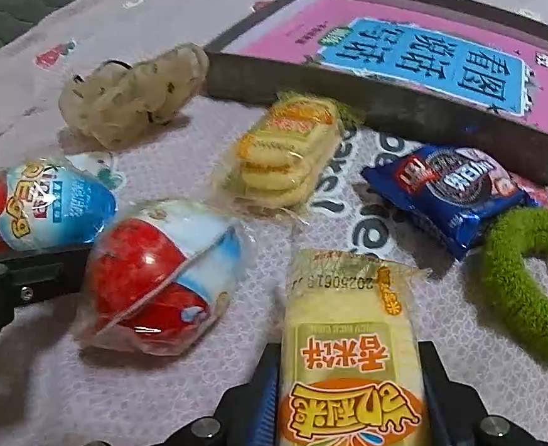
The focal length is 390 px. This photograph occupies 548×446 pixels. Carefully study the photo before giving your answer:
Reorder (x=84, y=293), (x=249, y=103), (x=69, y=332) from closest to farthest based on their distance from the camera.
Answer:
(x=84, y=293) → (x=69, y=332) → (x=249, y=103)

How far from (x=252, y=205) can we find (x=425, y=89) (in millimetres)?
158

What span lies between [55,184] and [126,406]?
0.088 meters

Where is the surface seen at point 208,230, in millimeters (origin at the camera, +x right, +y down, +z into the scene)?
(-24, 3, 139)

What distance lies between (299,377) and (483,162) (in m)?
0.141

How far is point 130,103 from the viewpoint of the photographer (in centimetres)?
20.4

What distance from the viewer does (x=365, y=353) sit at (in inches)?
3.80

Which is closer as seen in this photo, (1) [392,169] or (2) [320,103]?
(1) [392,169]

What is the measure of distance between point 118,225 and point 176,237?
0.87 inches

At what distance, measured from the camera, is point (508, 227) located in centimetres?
13.7

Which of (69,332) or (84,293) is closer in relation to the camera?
(84,293)

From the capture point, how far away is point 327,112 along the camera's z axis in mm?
205

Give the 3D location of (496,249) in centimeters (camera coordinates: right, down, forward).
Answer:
(8.5, 0.9, 13.1)

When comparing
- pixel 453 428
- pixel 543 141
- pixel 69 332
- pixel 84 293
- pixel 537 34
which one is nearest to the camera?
pixel 453 428

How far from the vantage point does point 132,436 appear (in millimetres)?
114

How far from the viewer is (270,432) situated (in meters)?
0.085

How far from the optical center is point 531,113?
0.744ft

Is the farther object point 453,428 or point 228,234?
point 228,234

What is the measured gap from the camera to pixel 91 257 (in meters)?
0.127

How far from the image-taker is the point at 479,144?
0.199 meters

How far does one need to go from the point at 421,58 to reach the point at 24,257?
30.1cm

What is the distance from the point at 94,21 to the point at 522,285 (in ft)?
1.721

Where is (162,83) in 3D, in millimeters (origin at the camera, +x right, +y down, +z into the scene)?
(-66, -79, 204)
